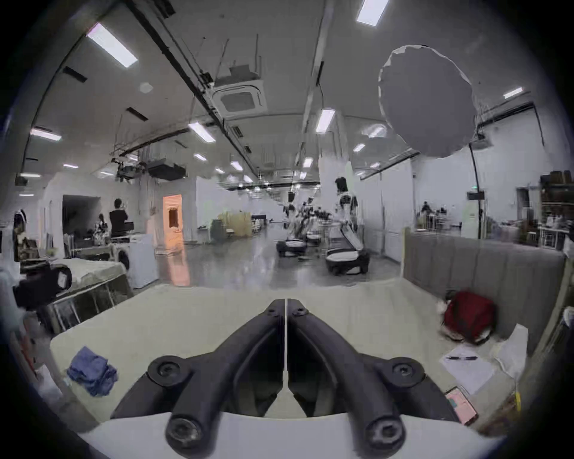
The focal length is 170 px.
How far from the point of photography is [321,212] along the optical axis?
96.74 inches

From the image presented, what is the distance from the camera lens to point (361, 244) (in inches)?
101.82

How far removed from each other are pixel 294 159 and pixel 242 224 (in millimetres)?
4287

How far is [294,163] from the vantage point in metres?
8.375

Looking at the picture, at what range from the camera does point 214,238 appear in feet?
22.493

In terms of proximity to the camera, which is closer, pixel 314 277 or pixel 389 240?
pixel 314 277

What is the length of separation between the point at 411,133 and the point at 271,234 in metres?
7.251

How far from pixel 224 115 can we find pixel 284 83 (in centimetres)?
245.7

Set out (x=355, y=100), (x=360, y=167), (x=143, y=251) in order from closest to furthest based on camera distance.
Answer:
1. (x=143, y=251)
2. (x=355, y=100)
3. (x=360, y=167)

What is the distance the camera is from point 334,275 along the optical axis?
2.561m

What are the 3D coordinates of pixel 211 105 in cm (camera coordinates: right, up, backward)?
(-181.8, 298.7, -308.5)

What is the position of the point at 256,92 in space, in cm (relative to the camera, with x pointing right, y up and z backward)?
(-55.8, 250.0, -239.4)

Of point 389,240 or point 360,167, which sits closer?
point 389,240

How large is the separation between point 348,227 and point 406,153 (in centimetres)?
808.3

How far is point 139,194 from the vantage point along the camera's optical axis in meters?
5.712

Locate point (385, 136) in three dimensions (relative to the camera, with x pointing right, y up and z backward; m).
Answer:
(4.964, 4.696, -6.781)

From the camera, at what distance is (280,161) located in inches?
331.01

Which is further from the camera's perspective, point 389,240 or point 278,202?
point 278,202

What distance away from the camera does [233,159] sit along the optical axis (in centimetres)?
741.3

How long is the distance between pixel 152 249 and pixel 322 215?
2950mm

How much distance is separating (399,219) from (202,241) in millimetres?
7131

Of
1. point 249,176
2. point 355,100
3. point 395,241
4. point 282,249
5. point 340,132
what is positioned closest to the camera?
point 395,241

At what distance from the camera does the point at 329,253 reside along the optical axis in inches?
109.43
